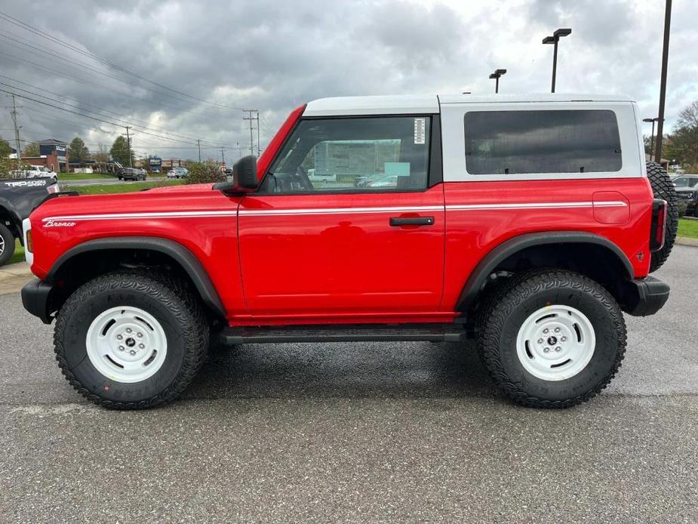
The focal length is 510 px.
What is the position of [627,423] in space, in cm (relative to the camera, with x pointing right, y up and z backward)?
(163, -95, -299)

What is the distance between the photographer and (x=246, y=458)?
8.72ft

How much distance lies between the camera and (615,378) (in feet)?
12.1

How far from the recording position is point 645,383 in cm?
358

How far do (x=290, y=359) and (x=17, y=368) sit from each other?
2107 millimetres

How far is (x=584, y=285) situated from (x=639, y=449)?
95 cm

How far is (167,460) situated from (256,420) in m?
0.58

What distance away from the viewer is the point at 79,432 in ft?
9.67

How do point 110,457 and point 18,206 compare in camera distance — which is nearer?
point 110,457

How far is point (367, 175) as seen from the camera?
3.18 metres

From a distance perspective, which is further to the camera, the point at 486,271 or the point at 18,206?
the point at 18,206

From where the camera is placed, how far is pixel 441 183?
10.2 ft

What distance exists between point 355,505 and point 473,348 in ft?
7.85

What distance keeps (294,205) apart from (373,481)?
1598 mm

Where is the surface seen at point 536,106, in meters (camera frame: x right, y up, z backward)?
(1.15, 0.95, -3.11)

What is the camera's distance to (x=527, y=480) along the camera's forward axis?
2447 mm

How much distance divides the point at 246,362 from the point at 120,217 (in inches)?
61.8

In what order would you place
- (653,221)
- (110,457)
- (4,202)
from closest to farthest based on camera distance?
1. (110,457)
2. (653,221)
3. (4,202)

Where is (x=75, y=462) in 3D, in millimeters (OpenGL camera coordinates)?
(-1413, -1037, -2637)

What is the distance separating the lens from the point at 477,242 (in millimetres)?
3076

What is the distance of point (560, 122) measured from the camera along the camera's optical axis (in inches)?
123

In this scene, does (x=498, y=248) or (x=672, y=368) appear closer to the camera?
(x=498, y=248)

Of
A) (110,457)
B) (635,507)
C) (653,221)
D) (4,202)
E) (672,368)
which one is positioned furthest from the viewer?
(4,202)
